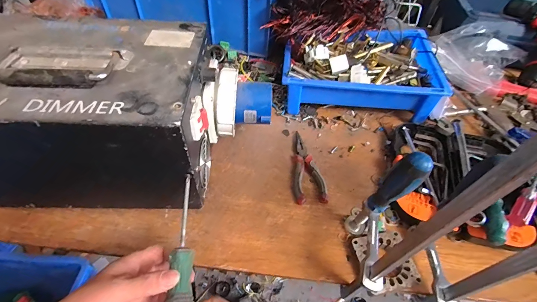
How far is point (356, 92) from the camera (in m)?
0.537
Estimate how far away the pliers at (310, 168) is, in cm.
48.3
